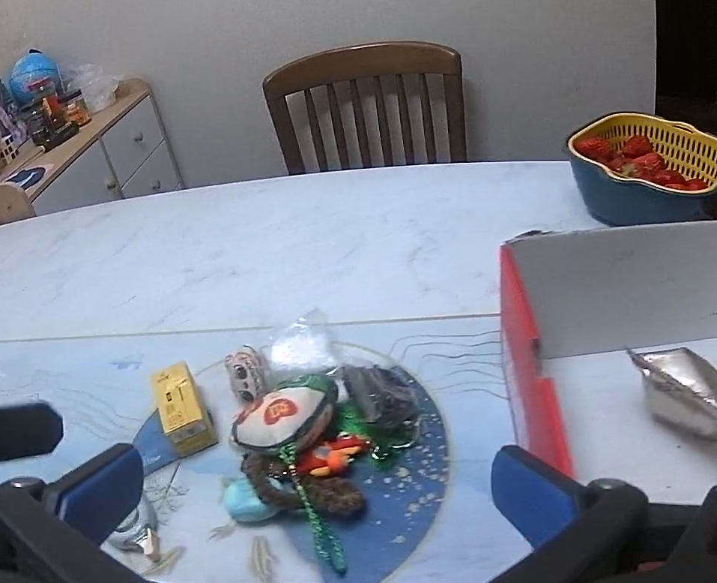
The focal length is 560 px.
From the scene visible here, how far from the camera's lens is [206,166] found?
4.782ft

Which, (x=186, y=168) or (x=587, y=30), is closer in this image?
(x=587, y=30)

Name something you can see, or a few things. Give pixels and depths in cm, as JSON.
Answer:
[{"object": "red cardboard box", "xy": [658, 290], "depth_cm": 37.1}]

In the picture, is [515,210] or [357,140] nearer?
[515,210]

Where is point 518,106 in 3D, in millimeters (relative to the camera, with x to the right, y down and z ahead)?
(401, -461, 1299)

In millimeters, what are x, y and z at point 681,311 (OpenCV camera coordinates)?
(250, 12, 381)

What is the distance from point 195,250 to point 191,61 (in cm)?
86.4

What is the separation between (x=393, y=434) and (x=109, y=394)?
26.4cm

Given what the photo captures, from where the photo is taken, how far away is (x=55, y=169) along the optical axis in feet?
3.068

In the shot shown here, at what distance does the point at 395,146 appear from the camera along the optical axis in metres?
1.345

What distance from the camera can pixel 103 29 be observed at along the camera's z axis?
1.219m

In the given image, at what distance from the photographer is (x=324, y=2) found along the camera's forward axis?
1.181 metres

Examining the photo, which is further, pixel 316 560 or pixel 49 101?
pixel 49 101

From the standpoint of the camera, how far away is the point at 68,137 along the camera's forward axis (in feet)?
3.580

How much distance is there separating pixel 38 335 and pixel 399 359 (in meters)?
0.409

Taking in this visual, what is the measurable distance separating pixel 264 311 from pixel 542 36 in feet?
3.478

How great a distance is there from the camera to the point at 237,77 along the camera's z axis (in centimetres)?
130.5

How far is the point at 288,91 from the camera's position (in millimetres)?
1217
